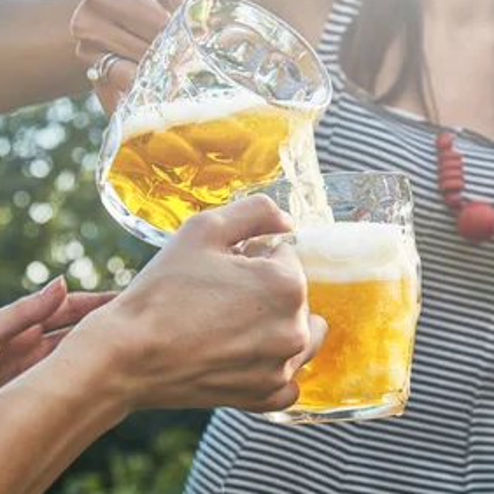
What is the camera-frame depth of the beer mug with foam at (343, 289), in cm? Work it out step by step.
Opposite edges: (365, 173), (334, 422)
Real size across the line of sight ~ 12.3 cm
Size in pixels = sqrt((365 - 334)**2 + (422 - 173)**2) = 251 px
Focal length ~ 830 px
Depth = focal length * real size / size in pixels = 830 * 12.3 / 251 = 40.7 cm
